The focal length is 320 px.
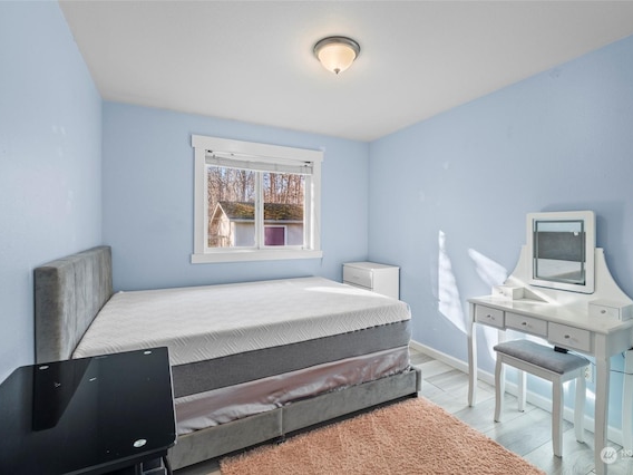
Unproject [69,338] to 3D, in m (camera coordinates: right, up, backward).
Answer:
(-1.19, -0.49, -1.59)

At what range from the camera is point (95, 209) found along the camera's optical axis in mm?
2731

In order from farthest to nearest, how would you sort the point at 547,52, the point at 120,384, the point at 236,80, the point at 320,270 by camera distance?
the point at 320,270 > the point at 236,80 > the point at 547,52 > the point at 120,384

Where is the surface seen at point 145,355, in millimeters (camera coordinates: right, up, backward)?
(-628, -432, -1208)

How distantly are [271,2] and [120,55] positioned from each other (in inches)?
48.4

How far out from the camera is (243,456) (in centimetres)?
186

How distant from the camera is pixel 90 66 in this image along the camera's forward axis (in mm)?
2398

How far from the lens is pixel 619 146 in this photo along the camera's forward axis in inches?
76.8

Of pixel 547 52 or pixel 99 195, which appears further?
pixel 99 195

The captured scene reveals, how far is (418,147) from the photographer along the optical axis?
348 centimetres

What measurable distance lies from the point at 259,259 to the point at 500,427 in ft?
8.67

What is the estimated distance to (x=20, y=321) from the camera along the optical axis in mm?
1297

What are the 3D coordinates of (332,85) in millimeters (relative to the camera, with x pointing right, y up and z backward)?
(137, 1252, -2647)

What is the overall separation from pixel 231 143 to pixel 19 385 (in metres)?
2.88

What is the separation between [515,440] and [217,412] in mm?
1838

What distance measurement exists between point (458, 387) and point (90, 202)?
333 cm

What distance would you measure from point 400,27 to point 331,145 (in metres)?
2.22

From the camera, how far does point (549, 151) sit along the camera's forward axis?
2.30 m

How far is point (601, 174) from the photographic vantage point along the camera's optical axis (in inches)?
79.9

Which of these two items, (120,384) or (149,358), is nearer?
(120,384)

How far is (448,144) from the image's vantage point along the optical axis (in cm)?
311

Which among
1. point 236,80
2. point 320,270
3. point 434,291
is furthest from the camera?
point 320,270

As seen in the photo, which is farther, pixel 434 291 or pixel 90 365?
pixel 434 291
